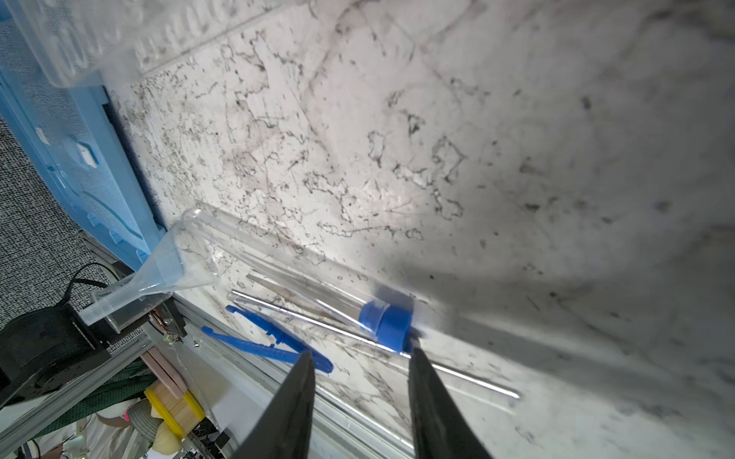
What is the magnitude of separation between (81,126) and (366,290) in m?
0.28

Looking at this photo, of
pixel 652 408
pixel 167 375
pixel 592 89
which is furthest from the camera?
pixel 167 375

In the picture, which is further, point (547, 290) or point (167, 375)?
point (167, 375)

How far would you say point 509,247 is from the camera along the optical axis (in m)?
0.07

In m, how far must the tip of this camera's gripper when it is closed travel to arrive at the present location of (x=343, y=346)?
0.06

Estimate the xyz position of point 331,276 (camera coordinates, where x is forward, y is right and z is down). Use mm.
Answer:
(128, -13, 26)

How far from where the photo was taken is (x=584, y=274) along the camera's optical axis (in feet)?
0.22

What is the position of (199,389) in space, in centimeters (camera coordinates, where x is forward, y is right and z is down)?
(54.2, -33.2, 33.4)

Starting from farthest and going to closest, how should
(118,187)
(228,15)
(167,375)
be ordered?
(167,375) > (118,187) > (228,15)

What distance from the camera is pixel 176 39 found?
114mm

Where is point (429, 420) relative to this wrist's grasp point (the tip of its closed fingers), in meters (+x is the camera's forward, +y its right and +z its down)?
(-0.026, 0.020, 0.000)

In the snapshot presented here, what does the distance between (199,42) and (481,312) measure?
5.88 inches

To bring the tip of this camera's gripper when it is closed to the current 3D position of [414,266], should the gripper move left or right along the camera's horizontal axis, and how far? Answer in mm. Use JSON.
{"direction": "right", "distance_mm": 23}

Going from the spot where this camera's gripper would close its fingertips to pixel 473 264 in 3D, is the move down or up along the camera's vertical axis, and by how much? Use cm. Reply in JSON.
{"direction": "up", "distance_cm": 3.7}

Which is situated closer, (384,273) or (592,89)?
(592,89)

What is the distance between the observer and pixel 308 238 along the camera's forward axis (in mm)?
125

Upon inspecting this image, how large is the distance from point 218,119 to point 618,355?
16.9cm

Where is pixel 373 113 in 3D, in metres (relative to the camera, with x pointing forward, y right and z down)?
(0.080, 0.005, -0.031)

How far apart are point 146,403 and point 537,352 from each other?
2.875 ft

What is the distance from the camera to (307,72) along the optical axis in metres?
0.09

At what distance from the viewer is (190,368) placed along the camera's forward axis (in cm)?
49.4

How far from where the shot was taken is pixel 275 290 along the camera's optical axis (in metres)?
0.17

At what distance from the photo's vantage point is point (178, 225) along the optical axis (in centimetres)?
20.8

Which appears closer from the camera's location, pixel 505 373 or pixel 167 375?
pixel 505 373

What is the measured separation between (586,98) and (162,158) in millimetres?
216

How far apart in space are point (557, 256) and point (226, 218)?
0.16 m

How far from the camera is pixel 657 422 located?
74 millimetres
